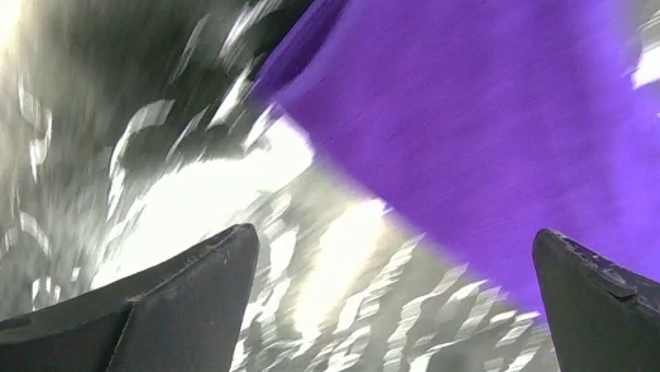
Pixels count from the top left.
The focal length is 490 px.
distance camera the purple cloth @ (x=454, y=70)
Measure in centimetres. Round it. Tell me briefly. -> Close to 21 cm.
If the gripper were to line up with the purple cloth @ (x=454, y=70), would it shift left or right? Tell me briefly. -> Right, as far as I can tell.
